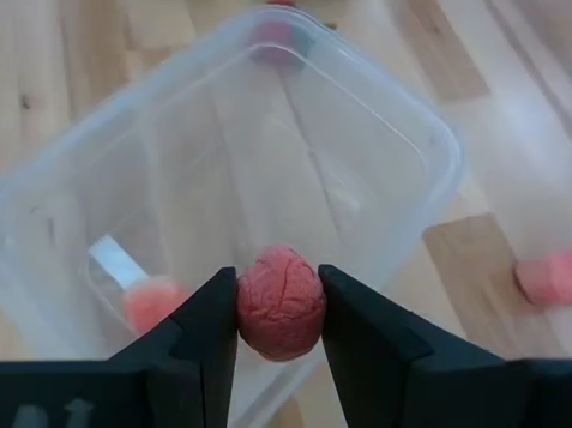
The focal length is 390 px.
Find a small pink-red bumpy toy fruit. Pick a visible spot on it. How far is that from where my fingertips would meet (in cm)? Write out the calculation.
Where the fingertips would meet: pixel (275, 284), depth ≈ 11.0 cm
Small pink-red bumpy toy fruit: pixel (280, 301), depth ≈ 8.9 cm
Ahead = object depth - fingertip depth = 8.9 - 11.0 = -2.1 cm
Right of the fingertips ≈ -0.1 cm
Down from the fingertips ≈ 0.0 cm
Total distance = √(ahead² + right² + down²) = √((-2.1)² + (-0.1)² + 0.0²) = 2.1 cm
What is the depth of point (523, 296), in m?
0.193
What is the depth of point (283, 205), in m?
0.201
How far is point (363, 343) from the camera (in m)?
0.073
